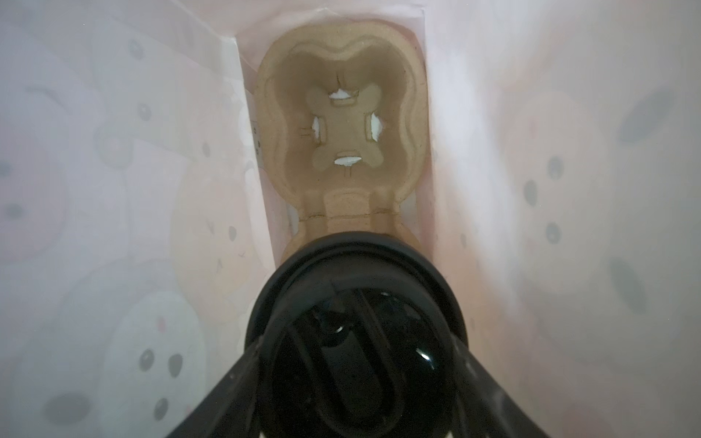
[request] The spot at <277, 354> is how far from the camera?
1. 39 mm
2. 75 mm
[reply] 2
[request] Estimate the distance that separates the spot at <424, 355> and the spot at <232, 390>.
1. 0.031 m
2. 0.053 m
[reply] 2
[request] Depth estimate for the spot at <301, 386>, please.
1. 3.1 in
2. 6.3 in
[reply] 1
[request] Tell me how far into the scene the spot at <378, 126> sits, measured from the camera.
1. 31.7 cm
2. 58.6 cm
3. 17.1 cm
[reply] 3
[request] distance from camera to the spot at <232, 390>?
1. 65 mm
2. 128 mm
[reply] 1
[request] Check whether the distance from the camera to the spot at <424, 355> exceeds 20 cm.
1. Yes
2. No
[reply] 2
